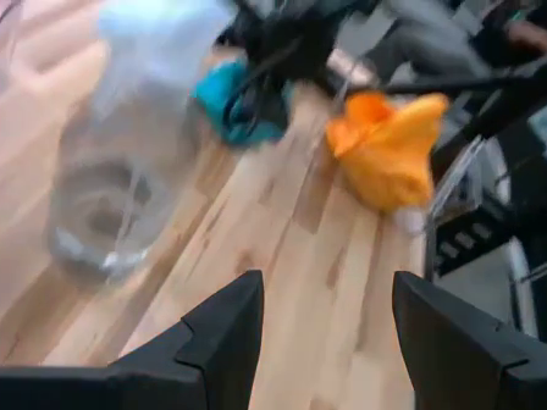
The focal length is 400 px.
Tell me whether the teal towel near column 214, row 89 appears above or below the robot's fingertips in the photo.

In the photo, the teal towel near column 214, row 89 is above the robot's fingertips.

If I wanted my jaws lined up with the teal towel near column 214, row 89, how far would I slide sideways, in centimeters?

Should be 11.7 cm to the left.

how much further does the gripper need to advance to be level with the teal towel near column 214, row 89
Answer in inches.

Around 17.0 in to go.

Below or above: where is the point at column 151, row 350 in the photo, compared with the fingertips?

In the photo, the point at column 151, row 350 is below the fingertips.

